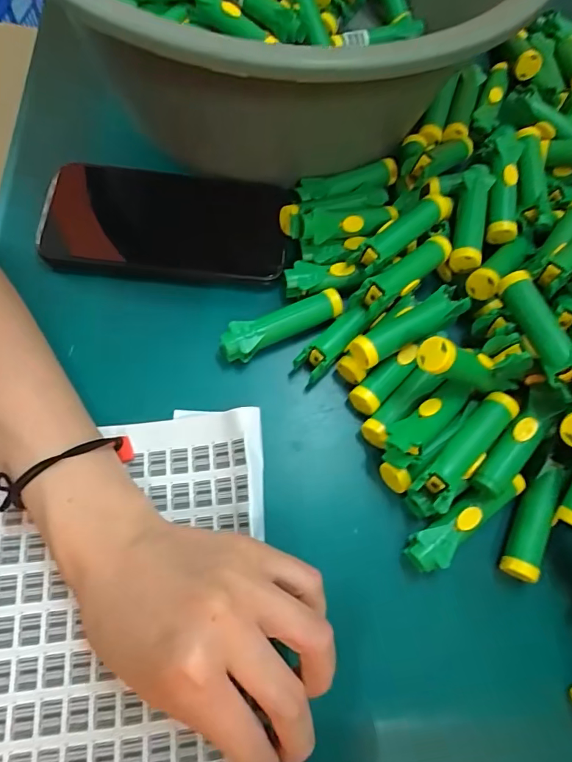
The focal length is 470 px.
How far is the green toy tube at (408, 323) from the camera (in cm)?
29.4
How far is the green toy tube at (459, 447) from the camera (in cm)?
26.9
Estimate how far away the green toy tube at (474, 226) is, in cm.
32.3
